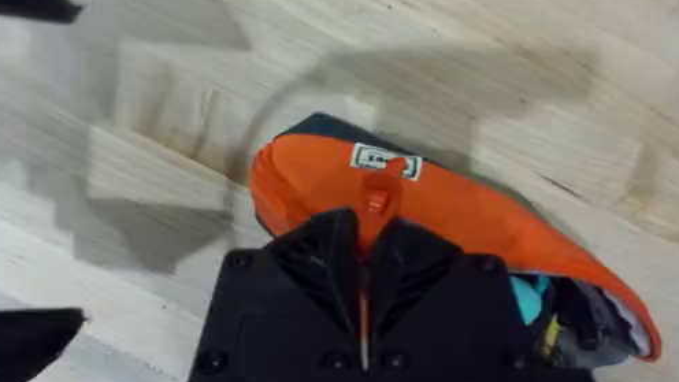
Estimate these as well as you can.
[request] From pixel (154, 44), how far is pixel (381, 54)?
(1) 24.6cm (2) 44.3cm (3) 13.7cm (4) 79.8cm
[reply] (3)
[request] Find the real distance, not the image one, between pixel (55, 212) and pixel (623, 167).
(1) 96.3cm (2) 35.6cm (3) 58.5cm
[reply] (2)
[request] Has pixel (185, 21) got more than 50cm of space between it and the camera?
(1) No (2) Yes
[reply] (1)
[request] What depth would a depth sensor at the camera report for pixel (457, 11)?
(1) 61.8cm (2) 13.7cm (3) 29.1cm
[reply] (3)
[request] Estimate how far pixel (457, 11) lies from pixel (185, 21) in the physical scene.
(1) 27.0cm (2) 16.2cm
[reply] (2)
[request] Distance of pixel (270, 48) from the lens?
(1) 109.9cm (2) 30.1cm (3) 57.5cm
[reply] (2)
